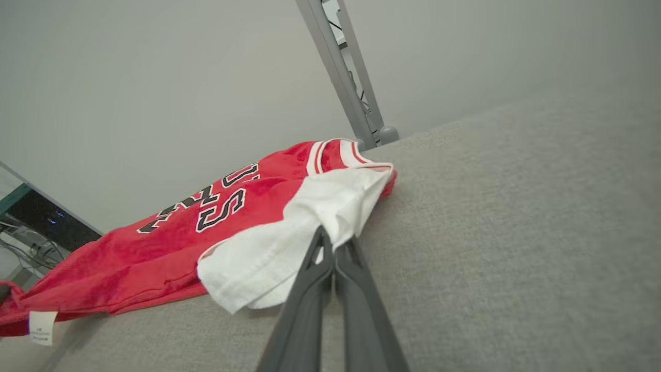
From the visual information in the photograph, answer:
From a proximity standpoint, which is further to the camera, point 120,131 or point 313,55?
point 120,131

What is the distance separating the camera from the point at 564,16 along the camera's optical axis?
39.1 cm

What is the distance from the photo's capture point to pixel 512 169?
173 millimetres

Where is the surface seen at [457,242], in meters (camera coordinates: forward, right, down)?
(0.150, 0.076, 0.022)

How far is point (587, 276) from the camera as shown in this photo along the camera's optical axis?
110mm

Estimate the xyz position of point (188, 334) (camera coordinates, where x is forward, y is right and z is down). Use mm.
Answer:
(190, -107, 97)

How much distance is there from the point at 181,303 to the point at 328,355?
0.514ft

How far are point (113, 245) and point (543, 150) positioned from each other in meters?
0.415

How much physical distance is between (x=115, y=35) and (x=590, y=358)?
75.5 cm

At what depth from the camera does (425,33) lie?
43.7 centimetres

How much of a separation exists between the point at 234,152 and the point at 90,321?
45.1cm

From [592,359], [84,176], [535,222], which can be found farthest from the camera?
[84,176]

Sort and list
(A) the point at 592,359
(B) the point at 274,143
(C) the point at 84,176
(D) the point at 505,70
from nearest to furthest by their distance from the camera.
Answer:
(A) the point at 592,359, (D) the point at 505,70, (B) the point at 274,143, (C) the point at 84,176

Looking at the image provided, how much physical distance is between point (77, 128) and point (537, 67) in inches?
41.17

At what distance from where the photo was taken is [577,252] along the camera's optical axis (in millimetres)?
119

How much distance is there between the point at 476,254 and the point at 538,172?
2.95 inches

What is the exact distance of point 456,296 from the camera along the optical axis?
12.9cm

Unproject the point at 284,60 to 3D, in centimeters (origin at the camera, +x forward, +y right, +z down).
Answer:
(48.5, -8.5, -27.7)

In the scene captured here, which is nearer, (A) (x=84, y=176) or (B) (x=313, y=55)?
(B) (x=313, y=55)

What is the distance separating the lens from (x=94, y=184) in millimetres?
768

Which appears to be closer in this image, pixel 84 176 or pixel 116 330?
pixel 116 330

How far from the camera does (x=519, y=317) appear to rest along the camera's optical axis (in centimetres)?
11.1

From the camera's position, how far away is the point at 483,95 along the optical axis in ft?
1.618
